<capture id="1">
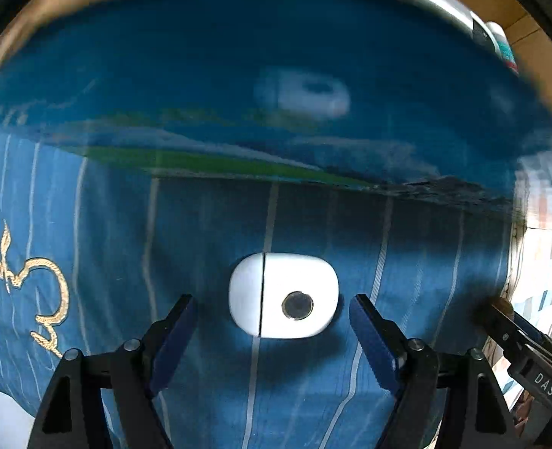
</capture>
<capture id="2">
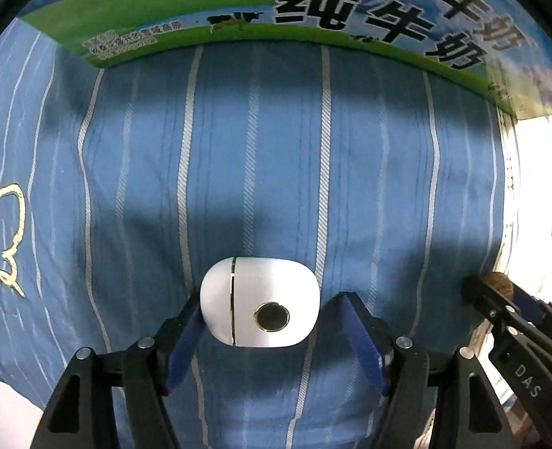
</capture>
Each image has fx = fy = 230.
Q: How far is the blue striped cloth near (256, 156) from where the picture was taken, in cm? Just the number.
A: 8.6
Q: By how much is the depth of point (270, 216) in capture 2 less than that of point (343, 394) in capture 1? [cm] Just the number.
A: 2.3
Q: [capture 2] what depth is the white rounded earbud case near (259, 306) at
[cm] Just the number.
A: 8.6
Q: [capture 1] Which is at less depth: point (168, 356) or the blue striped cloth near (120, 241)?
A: point (168, 356)
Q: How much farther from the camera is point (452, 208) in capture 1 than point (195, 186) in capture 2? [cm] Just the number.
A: 2.5
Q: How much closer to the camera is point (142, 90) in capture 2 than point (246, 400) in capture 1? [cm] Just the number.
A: 3.0
